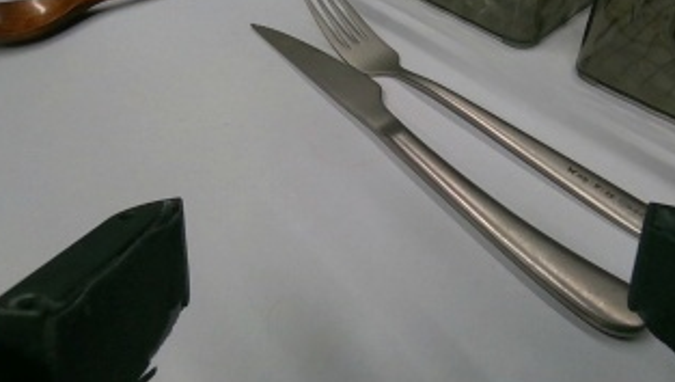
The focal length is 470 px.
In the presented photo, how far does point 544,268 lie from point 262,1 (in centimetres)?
21.9

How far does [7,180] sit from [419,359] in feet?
0.641

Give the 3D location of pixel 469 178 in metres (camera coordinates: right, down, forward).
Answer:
(0.050, -0.005, 0.176)

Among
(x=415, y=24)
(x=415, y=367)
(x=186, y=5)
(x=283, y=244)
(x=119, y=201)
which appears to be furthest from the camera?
(x=186, y=5)

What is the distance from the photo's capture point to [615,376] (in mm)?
127

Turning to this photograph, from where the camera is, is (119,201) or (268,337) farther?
(119,201)

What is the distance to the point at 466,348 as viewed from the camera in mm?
139

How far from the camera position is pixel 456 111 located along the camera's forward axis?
7.79 inches

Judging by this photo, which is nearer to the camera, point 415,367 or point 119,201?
point 415,367

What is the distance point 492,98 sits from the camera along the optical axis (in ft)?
0.659

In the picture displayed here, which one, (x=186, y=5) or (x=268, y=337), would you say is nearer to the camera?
(x=268, y=337)

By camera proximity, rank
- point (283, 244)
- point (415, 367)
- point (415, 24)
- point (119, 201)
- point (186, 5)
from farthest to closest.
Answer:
point (186, 5) > point (415, 24) > point (119, 201) > point (283, 244) > point (415, 367)

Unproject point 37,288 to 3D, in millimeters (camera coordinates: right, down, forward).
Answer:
(-36, 12, 58)

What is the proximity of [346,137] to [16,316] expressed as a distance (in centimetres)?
15.5

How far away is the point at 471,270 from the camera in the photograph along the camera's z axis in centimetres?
15.3

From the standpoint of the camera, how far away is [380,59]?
0.226m

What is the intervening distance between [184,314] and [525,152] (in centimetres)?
13.7

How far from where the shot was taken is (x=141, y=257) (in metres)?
0.070

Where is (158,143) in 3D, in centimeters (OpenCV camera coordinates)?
(-8.0, -2.1, 21.4)

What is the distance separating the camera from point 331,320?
15.1 centimetres

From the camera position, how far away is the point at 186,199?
0.191 meters

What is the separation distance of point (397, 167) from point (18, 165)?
17.3 centimetres

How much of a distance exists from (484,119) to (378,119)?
0.044m
